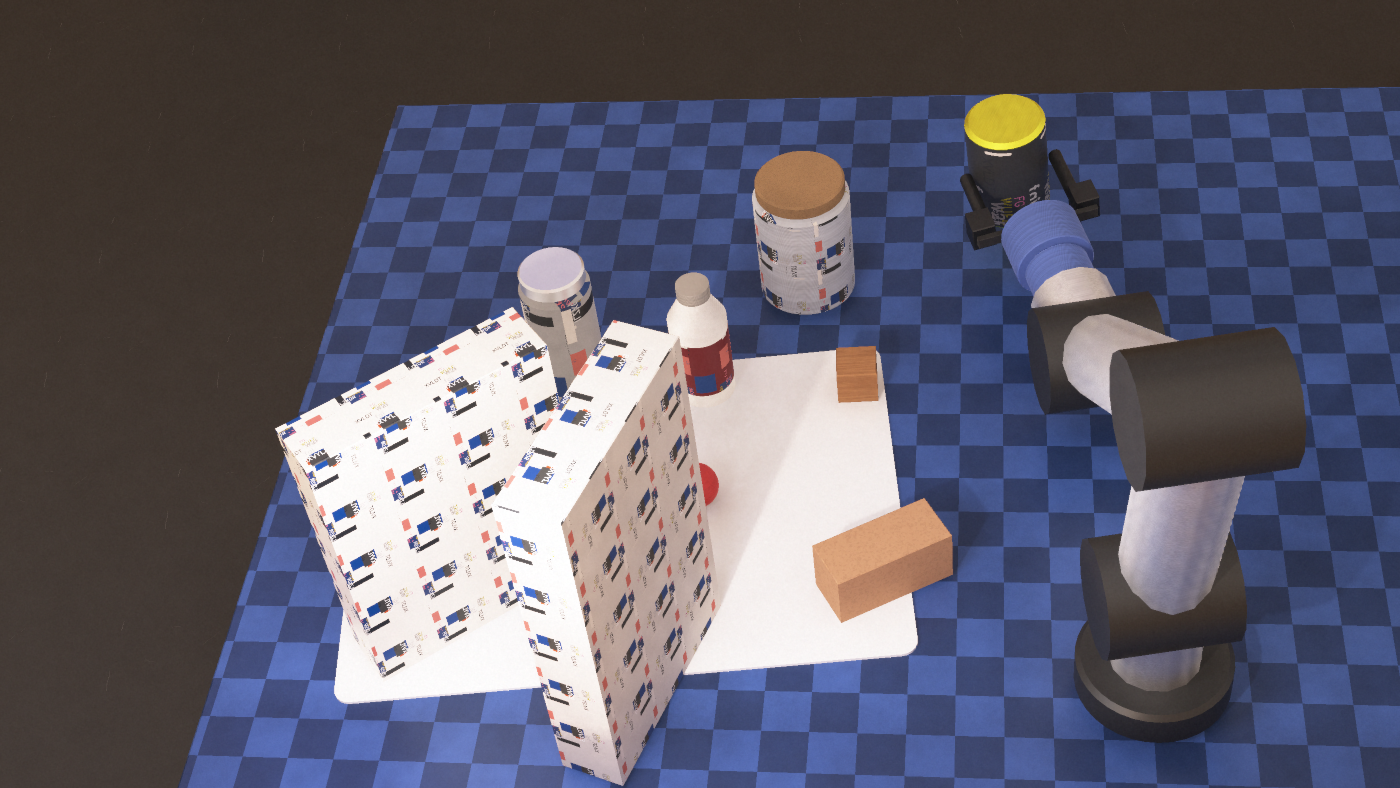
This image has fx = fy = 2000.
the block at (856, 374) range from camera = 1.78m
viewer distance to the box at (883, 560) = 1.61m
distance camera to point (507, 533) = 1.36m
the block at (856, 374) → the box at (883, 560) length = 0.23m
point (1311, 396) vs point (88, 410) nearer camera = point (1311, 396)
